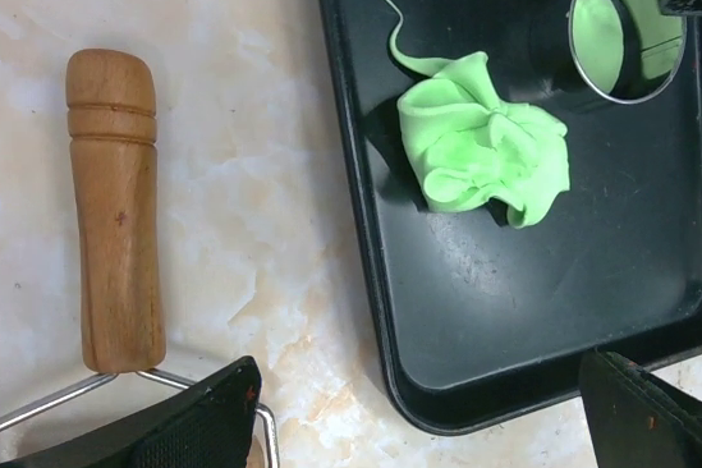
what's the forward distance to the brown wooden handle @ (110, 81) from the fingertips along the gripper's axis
~3.8 in.
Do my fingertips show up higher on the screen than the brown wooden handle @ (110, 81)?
No.
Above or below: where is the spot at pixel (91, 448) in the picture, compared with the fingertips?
Below.
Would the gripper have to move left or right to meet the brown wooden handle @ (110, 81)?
Left.
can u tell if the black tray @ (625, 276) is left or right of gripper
Right.
